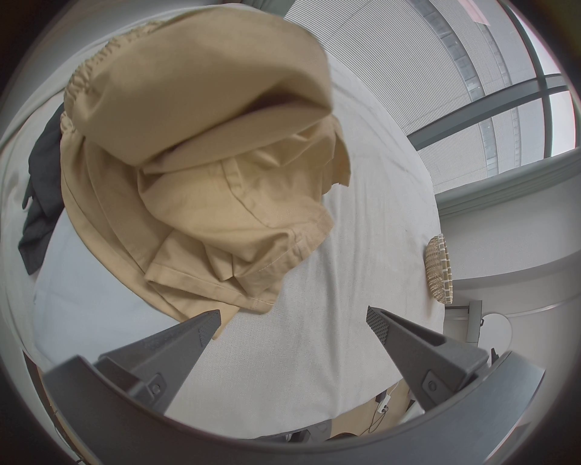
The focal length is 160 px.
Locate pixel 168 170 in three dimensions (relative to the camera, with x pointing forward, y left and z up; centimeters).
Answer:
(8.5, 8.2, 4.2)

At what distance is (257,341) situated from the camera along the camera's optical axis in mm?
142

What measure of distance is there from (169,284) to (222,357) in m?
0.092

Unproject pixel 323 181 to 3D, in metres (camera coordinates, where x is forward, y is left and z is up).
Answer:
(0.207, -0.046, 0.070)

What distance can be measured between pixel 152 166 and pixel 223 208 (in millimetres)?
62

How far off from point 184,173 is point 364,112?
24.92 inches

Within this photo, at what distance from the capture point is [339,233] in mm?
241

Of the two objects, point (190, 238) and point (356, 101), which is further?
point (356, 101)

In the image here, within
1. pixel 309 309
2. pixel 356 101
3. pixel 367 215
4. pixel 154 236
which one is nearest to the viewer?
pixel 154 236

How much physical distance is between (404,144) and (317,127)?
963 millimetres

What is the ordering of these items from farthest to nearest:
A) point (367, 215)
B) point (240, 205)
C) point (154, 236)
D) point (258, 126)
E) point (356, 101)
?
point (356, 101) > point (367, 215) > point (240, 205) > point (154, 236) > point (258, 126)

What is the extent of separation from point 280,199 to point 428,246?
24.06 inches

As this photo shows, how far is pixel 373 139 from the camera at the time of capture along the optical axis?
1.355 feet

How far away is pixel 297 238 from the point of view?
15.2 cm

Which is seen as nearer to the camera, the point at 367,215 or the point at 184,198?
the point at 184,198

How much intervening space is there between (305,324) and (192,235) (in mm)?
161

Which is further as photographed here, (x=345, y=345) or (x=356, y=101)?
(x=356, y=101)

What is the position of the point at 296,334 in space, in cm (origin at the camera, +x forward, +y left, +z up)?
(16.7, -0.8, -12.1)

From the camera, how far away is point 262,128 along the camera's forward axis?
0.234 ft

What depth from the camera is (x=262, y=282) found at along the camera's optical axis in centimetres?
13.7

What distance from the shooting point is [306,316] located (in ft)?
0.588

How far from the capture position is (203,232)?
4.21 inches

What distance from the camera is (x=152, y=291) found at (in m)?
0.090
